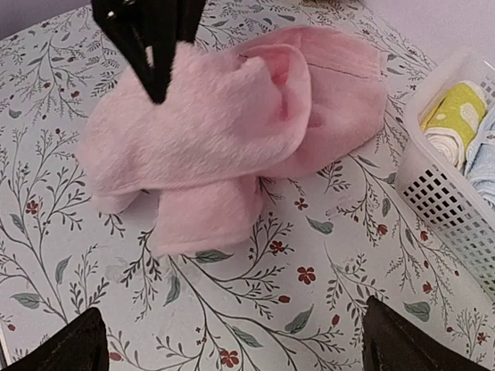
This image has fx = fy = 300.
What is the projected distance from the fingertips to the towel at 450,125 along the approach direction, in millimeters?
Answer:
The towel at 450,125: 150 mm.
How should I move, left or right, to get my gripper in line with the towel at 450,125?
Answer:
Going by the photo, right.
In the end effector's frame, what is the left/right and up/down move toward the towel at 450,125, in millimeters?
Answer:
It's 191 mm right and 30 mm up.
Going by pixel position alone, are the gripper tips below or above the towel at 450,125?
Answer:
In the photo, the gripper tips are below the towel at 450,125.
